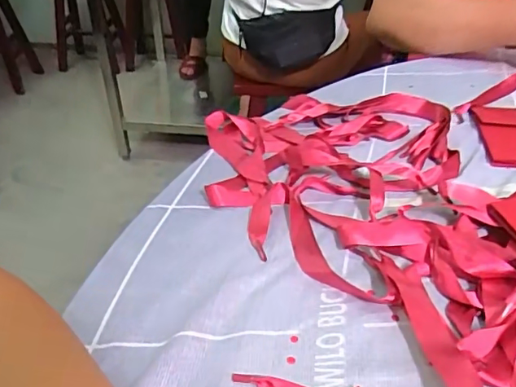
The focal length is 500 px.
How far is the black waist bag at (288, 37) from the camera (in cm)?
134.8
